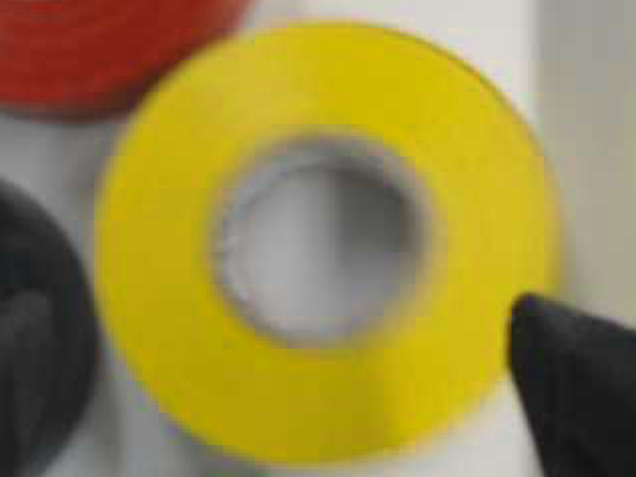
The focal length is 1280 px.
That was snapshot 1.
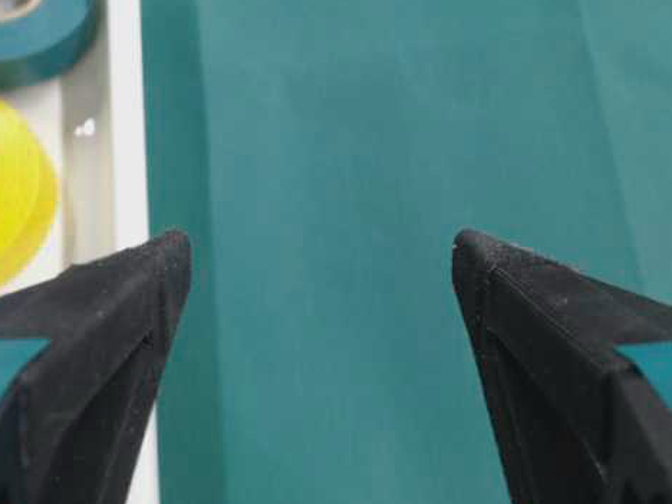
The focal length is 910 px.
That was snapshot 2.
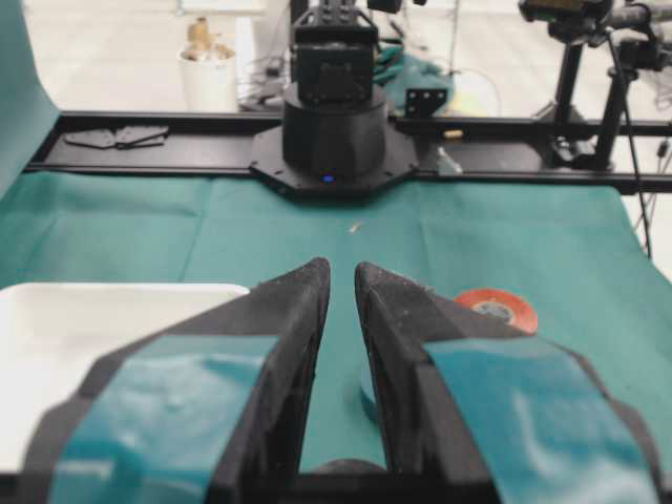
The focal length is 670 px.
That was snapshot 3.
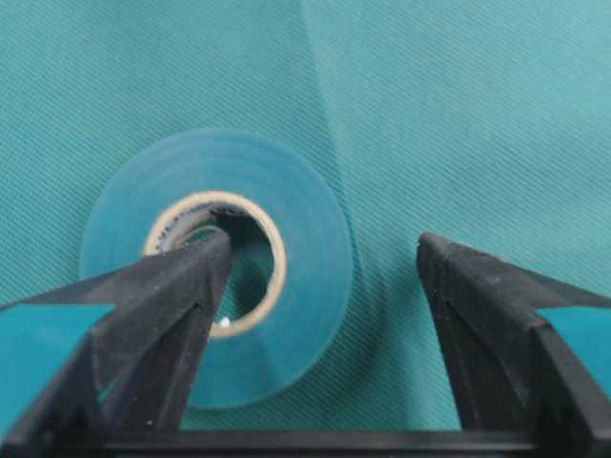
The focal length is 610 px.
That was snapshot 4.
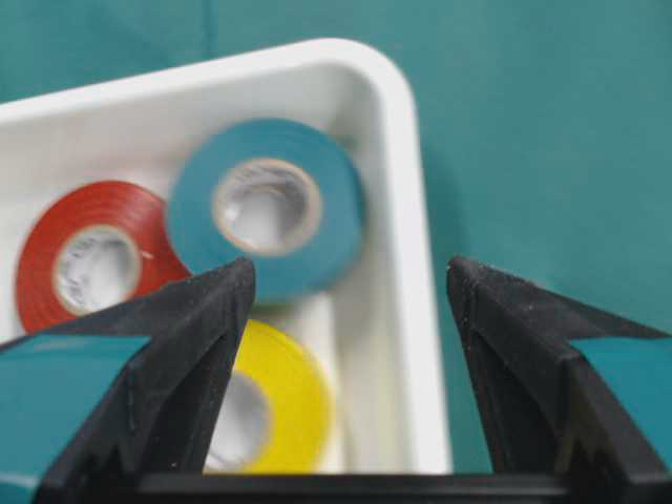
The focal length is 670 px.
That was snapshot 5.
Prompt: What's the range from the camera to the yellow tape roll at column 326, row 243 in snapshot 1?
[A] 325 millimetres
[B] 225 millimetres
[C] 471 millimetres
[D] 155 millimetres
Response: B

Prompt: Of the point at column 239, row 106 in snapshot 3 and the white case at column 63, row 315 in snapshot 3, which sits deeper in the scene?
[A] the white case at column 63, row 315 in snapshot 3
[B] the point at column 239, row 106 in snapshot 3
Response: B

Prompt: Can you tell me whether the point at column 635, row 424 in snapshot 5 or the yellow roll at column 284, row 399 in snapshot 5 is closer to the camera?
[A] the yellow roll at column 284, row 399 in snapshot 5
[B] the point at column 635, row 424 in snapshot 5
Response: B

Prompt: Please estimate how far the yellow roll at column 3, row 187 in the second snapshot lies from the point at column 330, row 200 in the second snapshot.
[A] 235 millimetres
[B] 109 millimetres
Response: B

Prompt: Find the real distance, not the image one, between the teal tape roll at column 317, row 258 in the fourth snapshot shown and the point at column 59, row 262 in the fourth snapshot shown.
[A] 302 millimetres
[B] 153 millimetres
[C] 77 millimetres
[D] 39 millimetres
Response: C

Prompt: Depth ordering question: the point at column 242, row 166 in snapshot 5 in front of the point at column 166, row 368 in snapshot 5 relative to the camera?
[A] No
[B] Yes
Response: A

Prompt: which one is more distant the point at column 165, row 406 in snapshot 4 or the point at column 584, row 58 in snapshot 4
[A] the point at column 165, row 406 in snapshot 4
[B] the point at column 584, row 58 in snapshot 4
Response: B

